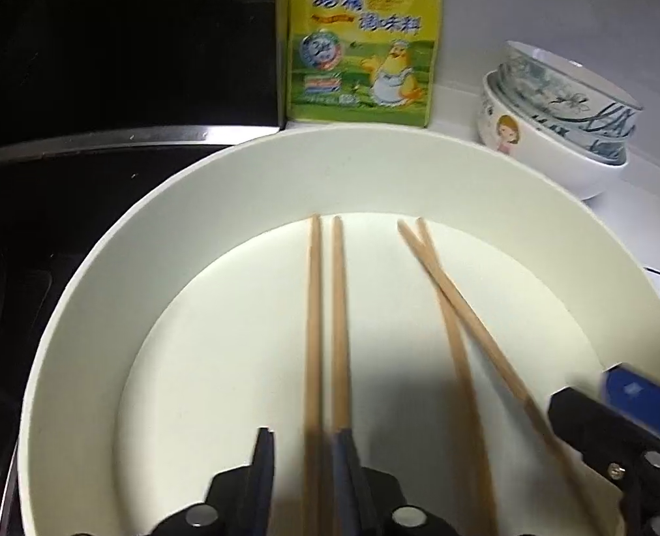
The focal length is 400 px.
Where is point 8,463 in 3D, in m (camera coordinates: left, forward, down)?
(0.177, 0.146, 0.098)

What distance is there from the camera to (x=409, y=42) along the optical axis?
30.0 cm

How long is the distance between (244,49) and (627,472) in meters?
0.322

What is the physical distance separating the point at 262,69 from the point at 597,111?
238mm

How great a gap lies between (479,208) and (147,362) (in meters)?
0.197

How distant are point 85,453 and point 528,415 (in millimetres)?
202

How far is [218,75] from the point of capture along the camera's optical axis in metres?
0.282

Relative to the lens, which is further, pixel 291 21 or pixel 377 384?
pixel 291 21

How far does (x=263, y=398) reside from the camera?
0.166 meters

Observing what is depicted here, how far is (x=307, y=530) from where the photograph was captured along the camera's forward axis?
0.132 meters

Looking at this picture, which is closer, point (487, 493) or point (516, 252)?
point (487, 493)

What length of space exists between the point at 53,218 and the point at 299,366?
23.8 cm

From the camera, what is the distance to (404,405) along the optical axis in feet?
0.559

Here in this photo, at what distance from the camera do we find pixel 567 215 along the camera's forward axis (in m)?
0.192

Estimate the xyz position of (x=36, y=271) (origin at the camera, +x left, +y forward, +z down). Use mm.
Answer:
(201, 223, -7)

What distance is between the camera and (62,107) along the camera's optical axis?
0.959ft

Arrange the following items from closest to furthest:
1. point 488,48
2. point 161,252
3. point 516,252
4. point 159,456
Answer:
point 159,456 < point 161,252 < point 516,252 < point 488,48

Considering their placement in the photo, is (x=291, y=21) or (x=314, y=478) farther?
(x=291, y=21)

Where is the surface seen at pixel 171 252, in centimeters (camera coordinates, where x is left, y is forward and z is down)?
(7.5, 17.9, -0.9)

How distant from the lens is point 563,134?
0.234 m

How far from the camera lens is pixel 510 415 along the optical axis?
0.561ft

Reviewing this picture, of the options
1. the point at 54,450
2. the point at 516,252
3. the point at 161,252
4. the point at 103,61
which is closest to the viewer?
the point at 54,450

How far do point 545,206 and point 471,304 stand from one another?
0.234 ft
